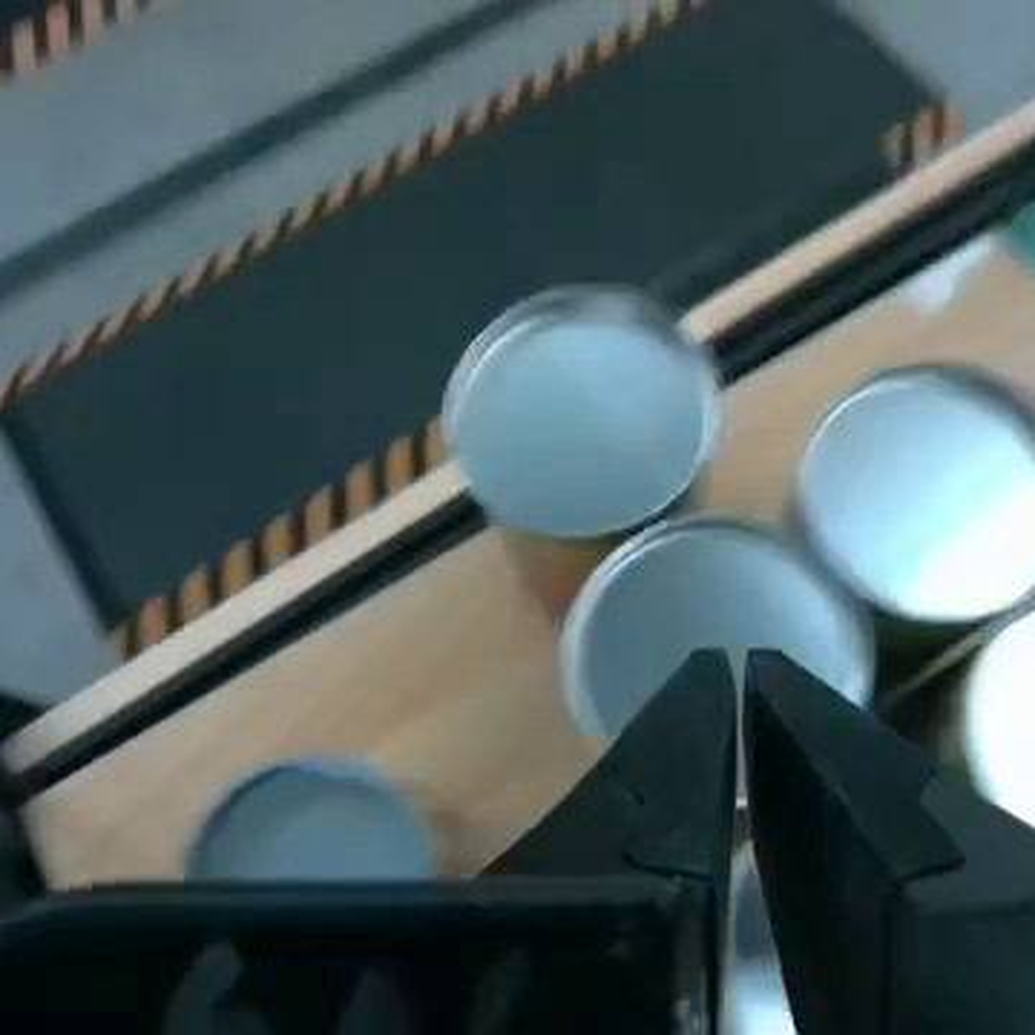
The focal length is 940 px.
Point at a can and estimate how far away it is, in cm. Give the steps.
Location: (582, 389)
Opposite edges: (481, 504), (679, 334)
Span in pixels = √((679 - 481)² + (504 - 334)²) = 261 px
True span ≈ 6.7 cm
Depth = focal length × true span / span in pixels = 940 × 6.7 / 261 = 24.1 cm
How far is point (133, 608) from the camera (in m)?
1.231
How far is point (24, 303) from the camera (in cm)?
138.3
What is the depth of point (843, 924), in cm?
6.7
